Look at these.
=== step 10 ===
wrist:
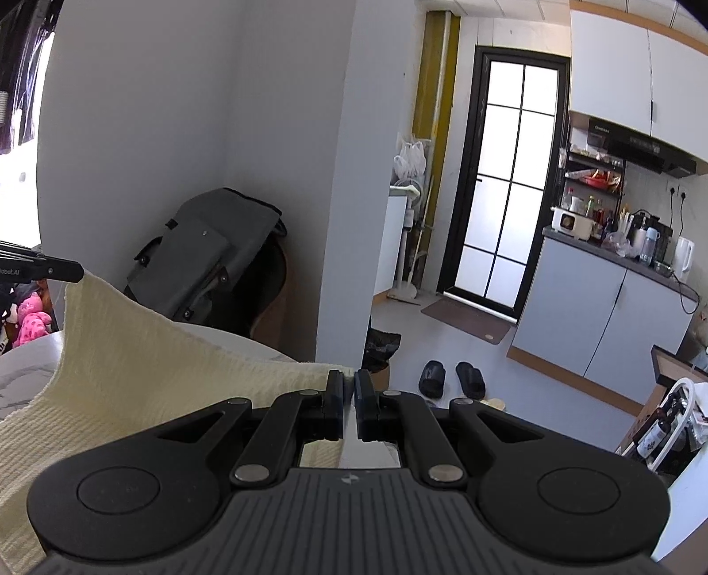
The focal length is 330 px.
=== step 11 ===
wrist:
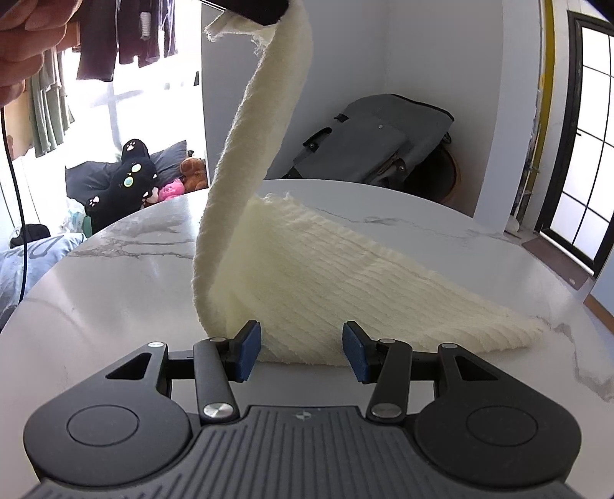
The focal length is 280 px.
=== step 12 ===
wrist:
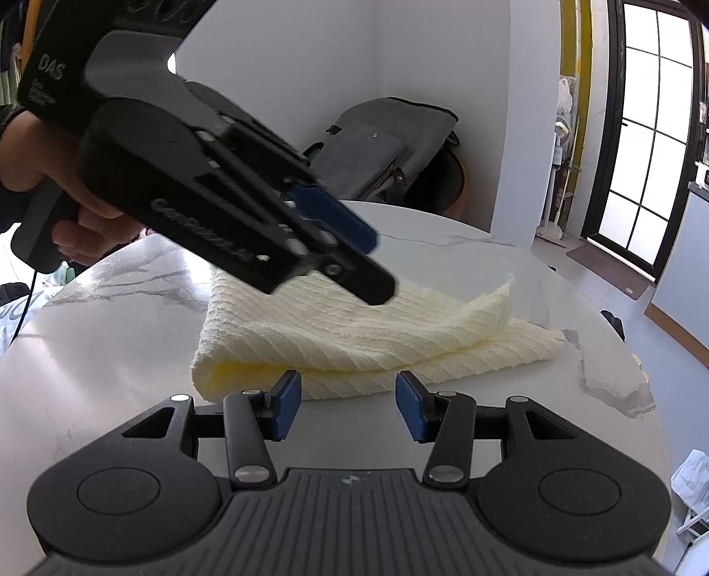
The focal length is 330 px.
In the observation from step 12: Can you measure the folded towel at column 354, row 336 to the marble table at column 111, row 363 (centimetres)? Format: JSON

{"result_cm": 18}

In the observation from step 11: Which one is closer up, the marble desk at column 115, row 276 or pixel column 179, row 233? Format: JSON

{"result": "marble desk at column 115, row 276"}

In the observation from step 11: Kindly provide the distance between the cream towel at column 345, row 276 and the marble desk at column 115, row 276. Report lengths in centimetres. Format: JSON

{"result_cm": 20}

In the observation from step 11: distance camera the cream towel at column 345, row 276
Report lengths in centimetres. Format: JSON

{"result_cm": 21}

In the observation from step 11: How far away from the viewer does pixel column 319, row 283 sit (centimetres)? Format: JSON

{"result_cm": 20}

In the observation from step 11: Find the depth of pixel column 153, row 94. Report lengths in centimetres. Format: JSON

{"result_cm": 162}

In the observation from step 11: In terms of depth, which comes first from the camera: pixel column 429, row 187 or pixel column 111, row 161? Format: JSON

{"result": "pixel column 429, row 187"}

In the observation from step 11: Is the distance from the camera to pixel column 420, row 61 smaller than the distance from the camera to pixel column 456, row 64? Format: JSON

{"result": false}

